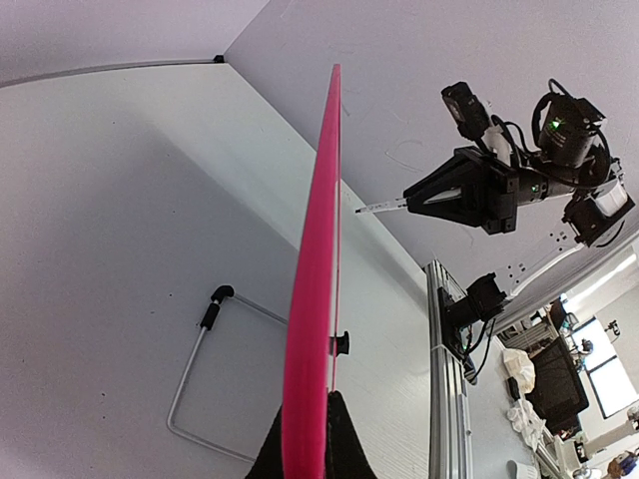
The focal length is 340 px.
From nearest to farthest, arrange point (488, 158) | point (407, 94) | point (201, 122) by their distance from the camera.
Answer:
point (488, 158) → point (201, 122) → point (407, 94)

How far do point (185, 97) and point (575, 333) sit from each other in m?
4.370

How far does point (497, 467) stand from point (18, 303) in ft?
2.504

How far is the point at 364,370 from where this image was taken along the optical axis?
1.349 ft

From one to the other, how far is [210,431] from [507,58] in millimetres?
801

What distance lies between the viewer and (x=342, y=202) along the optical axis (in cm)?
68.6

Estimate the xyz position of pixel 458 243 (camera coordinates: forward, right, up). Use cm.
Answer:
(77.6, 36.4, -2.3)

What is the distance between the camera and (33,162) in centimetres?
23.7

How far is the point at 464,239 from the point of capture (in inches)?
30.03

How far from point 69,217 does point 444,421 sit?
1.854 feet

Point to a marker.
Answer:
[381, 207]

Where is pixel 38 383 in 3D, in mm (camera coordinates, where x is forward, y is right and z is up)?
(157, -176, -97)

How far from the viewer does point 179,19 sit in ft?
1.556

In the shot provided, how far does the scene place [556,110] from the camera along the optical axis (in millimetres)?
254

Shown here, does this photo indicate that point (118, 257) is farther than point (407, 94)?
No

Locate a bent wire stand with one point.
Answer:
(210,316)

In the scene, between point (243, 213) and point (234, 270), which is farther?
point (243, 213)

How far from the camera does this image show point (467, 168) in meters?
0.300

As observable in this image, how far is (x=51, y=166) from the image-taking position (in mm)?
251
